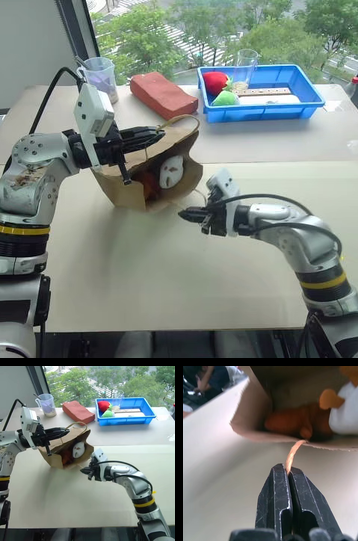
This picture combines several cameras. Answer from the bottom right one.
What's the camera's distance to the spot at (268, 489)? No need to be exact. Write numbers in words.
seven centimetres
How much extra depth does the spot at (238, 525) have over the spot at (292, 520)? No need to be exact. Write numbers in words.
eleven centimetres
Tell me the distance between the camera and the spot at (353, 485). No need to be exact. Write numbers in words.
fifteen centimetres
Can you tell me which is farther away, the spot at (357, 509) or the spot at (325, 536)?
the spot at (357, 509)
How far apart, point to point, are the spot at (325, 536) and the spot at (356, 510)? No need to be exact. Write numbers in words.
eleven centimetres
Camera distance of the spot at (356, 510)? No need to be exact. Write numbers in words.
fourteen centimetres
